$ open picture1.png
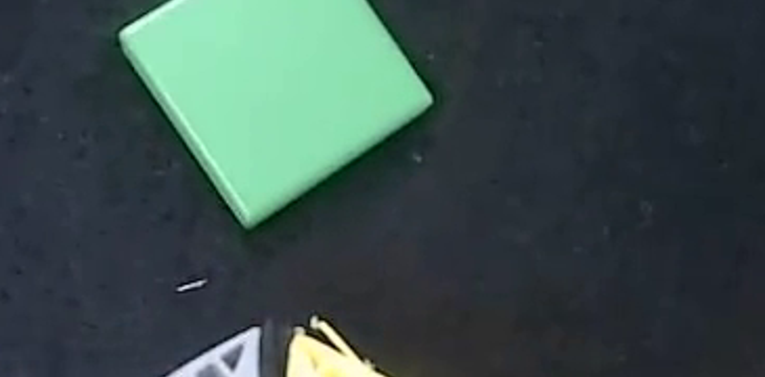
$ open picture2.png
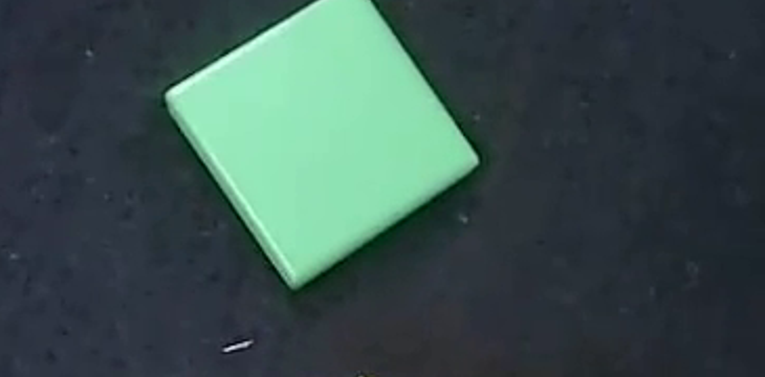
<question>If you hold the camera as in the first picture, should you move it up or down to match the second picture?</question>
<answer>Up.</answer>
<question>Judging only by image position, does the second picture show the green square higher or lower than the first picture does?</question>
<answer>Lower.</answer>
